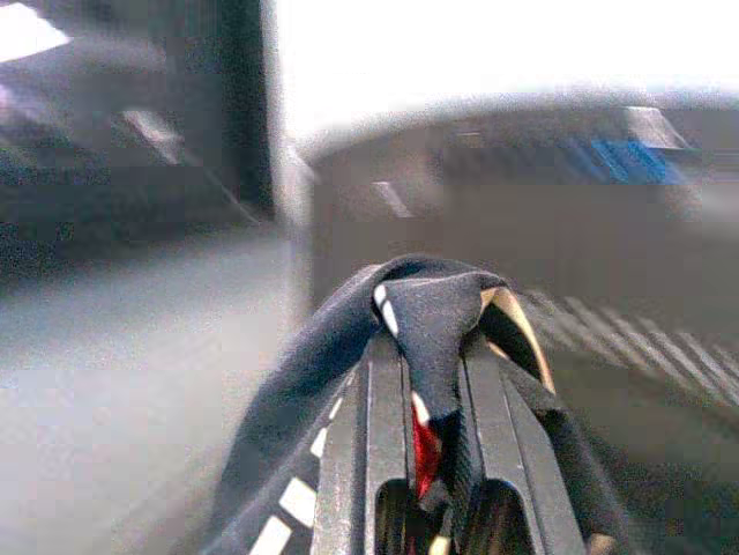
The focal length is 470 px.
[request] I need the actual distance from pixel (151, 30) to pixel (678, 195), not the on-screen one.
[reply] roughly 18.4 in
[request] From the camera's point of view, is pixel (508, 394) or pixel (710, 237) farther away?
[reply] pixel (710, 237)
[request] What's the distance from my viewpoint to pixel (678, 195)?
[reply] roughly 9.8 in
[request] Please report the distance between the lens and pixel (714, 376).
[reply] roughly 10.5 in
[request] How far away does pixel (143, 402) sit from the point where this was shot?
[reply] roughly 19.1 in
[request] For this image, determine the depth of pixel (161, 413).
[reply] roughly 19.7 in
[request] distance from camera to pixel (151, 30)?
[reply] roughly 17.7 in
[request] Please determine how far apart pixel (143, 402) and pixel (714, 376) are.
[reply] roughly 19.3 in
